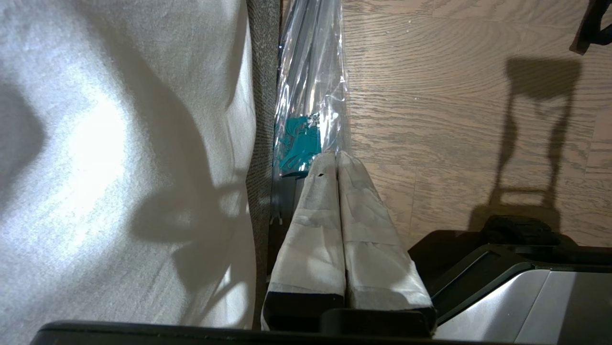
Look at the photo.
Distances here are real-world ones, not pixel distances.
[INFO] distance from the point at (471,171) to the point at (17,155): 618 mm.
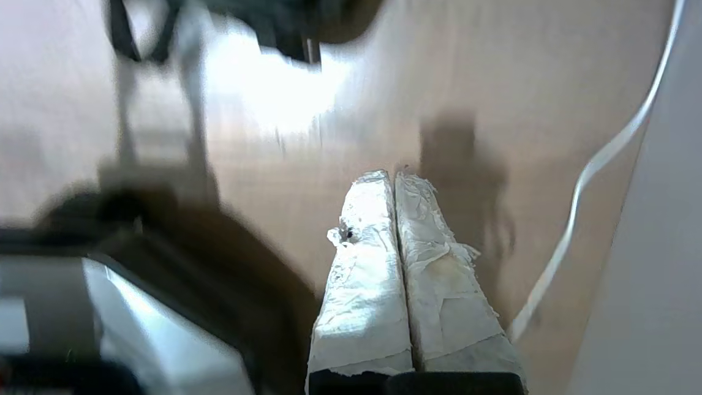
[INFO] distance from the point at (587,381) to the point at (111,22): 804 mm.
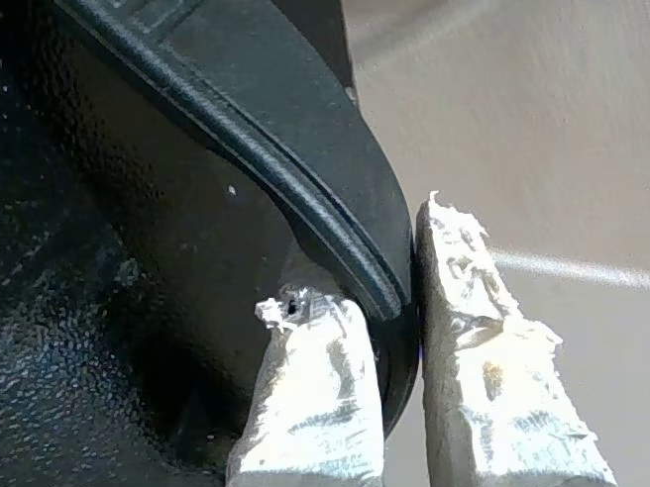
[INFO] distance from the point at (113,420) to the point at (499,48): 221 mm.
